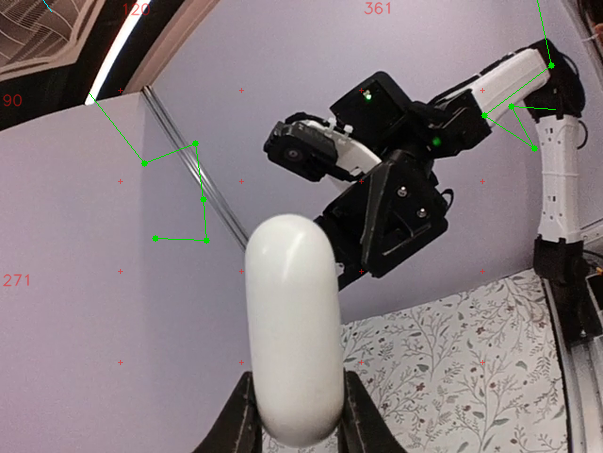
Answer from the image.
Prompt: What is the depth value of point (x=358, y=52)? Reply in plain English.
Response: Point (x=358, y=52) sits 23.9 in from the camera.

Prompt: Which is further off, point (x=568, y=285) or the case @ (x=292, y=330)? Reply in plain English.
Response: Comparing point (x=568, y=285) with the case @ (x=292, y=330), the object at greater depth is point (x=568, y=285).

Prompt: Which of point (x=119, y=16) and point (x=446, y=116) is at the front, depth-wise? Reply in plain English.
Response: Between point (x=119, y=16) and point (x=446, y=116), the one more in the foreground is point (x=446, y=116).

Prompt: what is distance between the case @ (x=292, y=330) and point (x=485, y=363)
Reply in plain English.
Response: Going straight from the case @ (x=292, y=330) to point (x=485, y=363) covers 21.9 in.

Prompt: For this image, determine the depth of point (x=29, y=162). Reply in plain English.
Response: The camera sees point (x=29, y=162) at a depth of 22.2 in.

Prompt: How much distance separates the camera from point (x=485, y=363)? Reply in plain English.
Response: The estimated depth of point (x=485, y=363) from the camera is 18.2 in.

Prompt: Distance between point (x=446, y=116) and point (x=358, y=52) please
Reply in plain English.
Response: The estimated distance from point (x=358, y=52) to point (x=446, y=116) is 16.0 in.

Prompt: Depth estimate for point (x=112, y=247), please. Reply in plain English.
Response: The distance between the lens and point (x=112, y=247) is 26.5 in.

